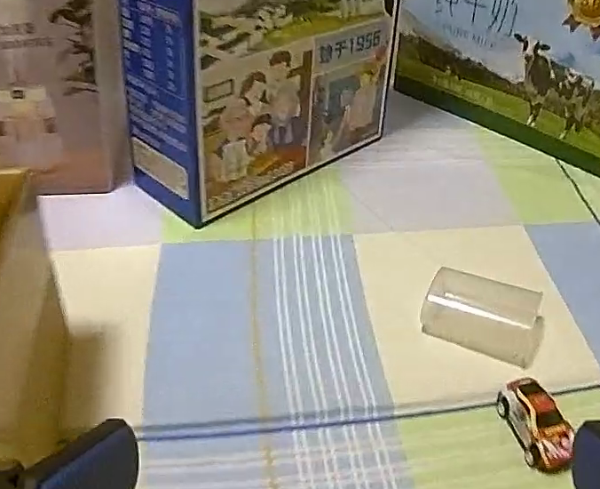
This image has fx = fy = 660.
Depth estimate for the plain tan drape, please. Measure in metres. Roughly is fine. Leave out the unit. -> Not in the image.
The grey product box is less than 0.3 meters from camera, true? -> Nope.
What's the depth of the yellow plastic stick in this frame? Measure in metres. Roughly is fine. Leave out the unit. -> Not in view.
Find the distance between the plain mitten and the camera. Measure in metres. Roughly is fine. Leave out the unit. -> Not in frame.
